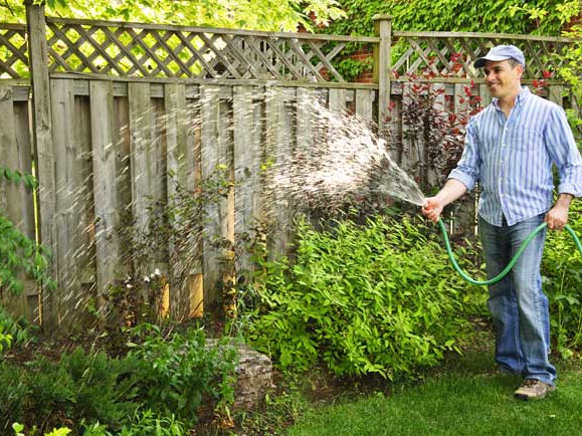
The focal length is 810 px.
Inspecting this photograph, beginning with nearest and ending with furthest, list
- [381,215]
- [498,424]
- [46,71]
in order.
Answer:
[498,424] < [46,71] < [381,215]

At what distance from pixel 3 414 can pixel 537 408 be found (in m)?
2.67

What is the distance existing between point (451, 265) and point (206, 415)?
6.96 feet

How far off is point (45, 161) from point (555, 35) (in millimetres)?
6016

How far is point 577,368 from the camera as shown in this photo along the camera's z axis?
197 inches

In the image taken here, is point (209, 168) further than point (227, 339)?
Yes

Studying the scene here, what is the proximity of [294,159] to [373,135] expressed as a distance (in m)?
0.68

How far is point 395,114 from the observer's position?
629cm

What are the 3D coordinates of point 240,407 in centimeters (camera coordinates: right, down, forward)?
(-26, 98, 420)

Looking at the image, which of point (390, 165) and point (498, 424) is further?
point (390, 165)

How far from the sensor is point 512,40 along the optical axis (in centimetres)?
660

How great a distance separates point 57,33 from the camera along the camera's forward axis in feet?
16.8

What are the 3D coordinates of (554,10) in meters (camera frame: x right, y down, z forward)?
(2.80, -2.21, 8.50)

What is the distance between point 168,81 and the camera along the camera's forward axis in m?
5.41

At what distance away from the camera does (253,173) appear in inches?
227

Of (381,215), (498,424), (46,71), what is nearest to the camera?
(498,424)

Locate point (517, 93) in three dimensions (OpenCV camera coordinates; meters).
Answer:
(1.24, -0.68, 4.39)

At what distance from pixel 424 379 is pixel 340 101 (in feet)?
7.45

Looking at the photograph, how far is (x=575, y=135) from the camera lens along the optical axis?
670 cm

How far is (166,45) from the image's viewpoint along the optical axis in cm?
543

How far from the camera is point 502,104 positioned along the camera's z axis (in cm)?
447

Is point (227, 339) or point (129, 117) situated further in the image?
point (129, 117)

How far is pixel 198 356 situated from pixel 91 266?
1664mm
